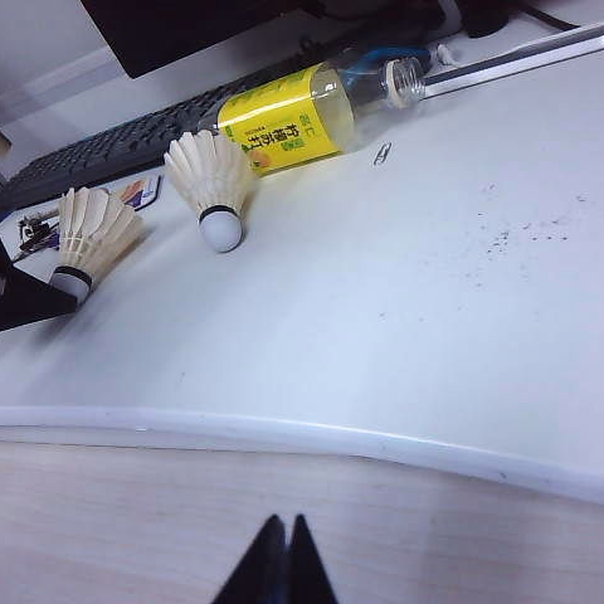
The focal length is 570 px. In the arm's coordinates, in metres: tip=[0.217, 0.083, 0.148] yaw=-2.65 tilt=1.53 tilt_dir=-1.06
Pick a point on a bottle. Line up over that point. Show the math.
Bottle: at (300, 118)
Going straight down, the gripper lands: below the image
Offset right in the image ~ -0.043 m
Offset up in the image ~ 0.353 m
Image right, in the arm's axes = (cos(yaw), sin(yaw)) = (cos(-2.65), sin(-2.65)) = (-0.882, -0.472)
Image up, in the arm's axes = (-sin(yaw), cos(yaw)) = (0.472, -0.882)
Move = offset right * image right + offset up * image up = -0.043 * (-0.882, -0.472) + 0.353 * (0.472, -0.882) = (0.205, -0.291) m
Target = tip + move = (0.217, 0.083) + (0.205, -0.291) = (0.422, -0.208) m
Length of the move = sqrt(0.205**2 + (-0.291)**2) = 0.356 m
Lined up before the move (within 0.02 m)? 0.356 >= 0.02, so no
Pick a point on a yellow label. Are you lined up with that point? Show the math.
Yellow label: at (274, 120)
Going straight down, the gripper lands: below the image
Offset right in the image ~ -0.062 m
Offset up in the image ~ 0.361 m
Image right, in the arm's axes = (cos(yaw), sin(yaw)) = (cos(-2.65), sin(-2.65)) = (-0.882, -0.472)
Image up, in the arm's axes = (-sin(yaw), cos(yaw)) = (0.472, -0.882)
Move = offset right * image right + offset up * image up = -0.062 * (-0.882, -0.472) + 0.361 * (0.472, -0.882) = (0.225, -0.289) m
Target = tip + move = (0.217, 0.083) + (0.225, -0.289) = (0.442, -0.206) m
Length of the move = sqrt(0.225**2 + (-0.289)**2) = 0.366 m
Lined up (within 0.02 m)? 0.366 >= 0.02, so no
